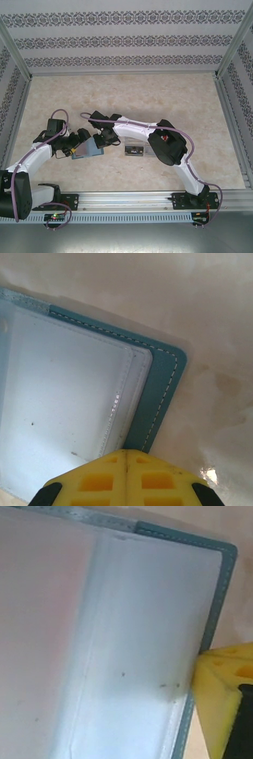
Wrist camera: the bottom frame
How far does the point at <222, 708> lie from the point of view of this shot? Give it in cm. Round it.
~15 centimeters.

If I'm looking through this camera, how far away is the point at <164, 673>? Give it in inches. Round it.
~7 inches.

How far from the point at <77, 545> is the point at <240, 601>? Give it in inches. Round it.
~4 inches.

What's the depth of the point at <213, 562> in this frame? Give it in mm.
~172 millimeters.

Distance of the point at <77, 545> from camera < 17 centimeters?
Yep.

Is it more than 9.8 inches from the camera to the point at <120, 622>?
Nope.

